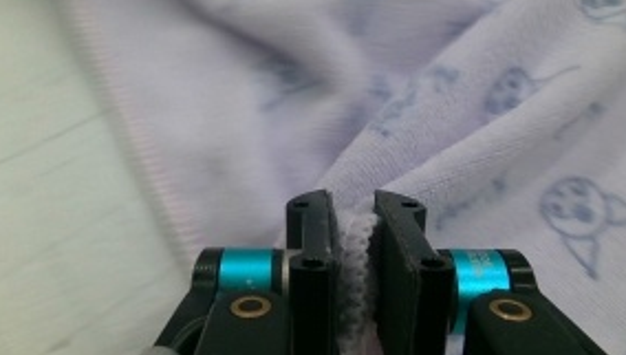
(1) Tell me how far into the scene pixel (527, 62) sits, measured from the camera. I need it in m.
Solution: 0.161 metres
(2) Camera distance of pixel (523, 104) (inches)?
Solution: 5.6 inches
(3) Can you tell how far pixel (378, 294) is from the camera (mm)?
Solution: 93 millimetres
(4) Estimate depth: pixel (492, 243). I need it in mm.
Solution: 114 millimetres
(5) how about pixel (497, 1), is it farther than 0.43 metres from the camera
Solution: no
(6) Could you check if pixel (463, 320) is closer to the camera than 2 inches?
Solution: no
